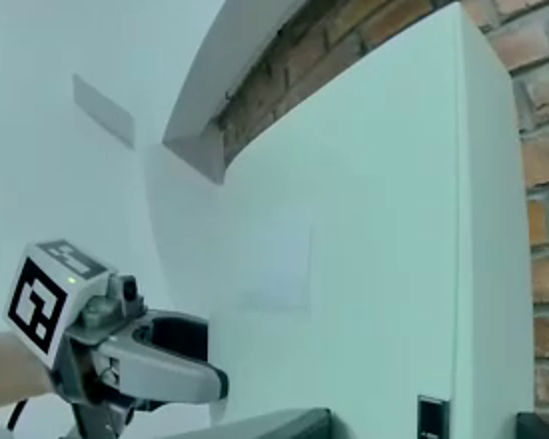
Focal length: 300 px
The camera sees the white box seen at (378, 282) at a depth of 3 inches.
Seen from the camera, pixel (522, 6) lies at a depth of 8 inches.
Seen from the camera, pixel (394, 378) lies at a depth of 3 inches.
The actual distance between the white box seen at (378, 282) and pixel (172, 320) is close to 10 inches.
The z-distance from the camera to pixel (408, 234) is 3 inches.
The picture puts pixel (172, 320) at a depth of 12 inches.
